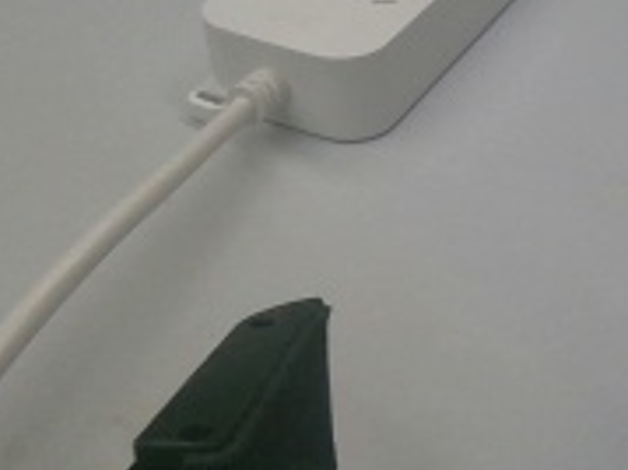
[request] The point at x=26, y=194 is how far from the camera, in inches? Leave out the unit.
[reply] 10.0
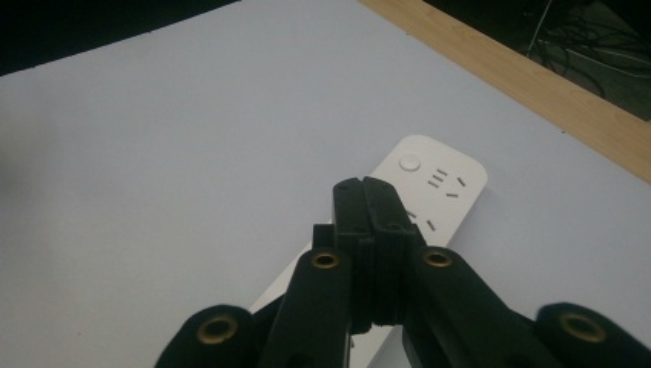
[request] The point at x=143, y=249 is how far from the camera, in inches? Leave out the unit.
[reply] 9.4
